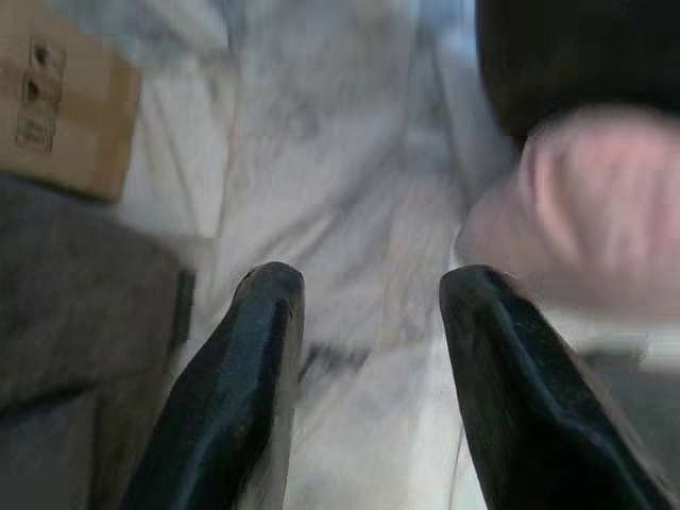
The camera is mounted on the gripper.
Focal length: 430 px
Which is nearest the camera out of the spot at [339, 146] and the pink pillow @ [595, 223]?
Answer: The pink pillow @ [595, 223]
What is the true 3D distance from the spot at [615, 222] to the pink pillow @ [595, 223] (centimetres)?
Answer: About 1.3 centimeters
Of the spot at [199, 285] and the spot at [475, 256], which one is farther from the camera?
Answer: The spot at [199, 285]
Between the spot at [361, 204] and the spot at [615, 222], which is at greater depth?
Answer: The spot at [361, 204]
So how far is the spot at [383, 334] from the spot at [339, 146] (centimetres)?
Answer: About 29.0 centimeters
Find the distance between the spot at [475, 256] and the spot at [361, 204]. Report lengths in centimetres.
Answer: About 18.1 centimeters
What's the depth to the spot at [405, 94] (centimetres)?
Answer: About 63.6 centimeters
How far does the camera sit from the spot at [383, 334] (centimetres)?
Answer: About 63.5 centimeters
